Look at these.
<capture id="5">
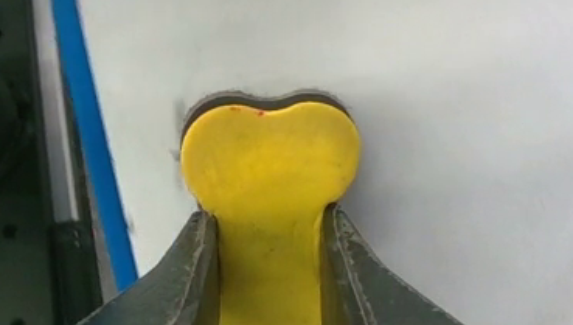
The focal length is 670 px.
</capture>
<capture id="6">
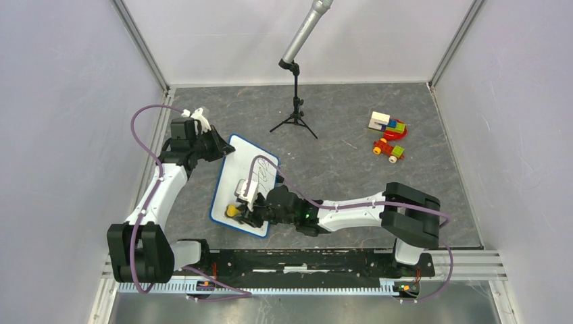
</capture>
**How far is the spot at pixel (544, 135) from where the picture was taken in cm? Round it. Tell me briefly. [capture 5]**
The depth is 16 cm.

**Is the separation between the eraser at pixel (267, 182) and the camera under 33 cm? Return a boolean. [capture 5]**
True

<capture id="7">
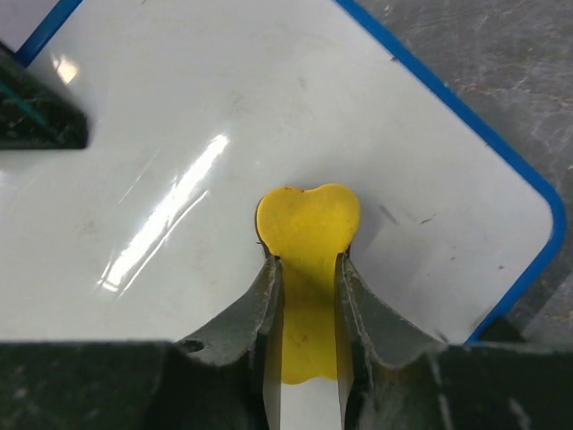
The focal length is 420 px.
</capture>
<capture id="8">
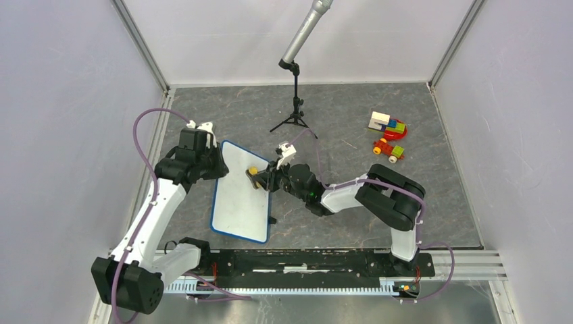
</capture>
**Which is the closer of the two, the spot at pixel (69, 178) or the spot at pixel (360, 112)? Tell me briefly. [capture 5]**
It's the spot at pixel (360, 112).

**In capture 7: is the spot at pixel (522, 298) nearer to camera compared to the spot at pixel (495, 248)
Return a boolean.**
False

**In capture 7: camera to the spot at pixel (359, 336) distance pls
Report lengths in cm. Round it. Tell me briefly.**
It's about 8 cm away.

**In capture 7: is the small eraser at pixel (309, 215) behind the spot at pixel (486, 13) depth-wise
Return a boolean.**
False

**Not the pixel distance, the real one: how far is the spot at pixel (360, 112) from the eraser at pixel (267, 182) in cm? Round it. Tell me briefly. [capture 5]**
I'd say 3 cm.

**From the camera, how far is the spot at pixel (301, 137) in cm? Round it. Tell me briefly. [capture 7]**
Maybe 16 cm.

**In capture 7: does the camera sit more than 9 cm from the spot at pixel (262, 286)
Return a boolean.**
True

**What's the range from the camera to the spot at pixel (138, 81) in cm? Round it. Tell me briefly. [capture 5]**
I'd say 15 cm.

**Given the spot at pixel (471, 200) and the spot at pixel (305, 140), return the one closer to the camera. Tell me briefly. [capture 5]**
Should be the spot at pixel (305, 140).

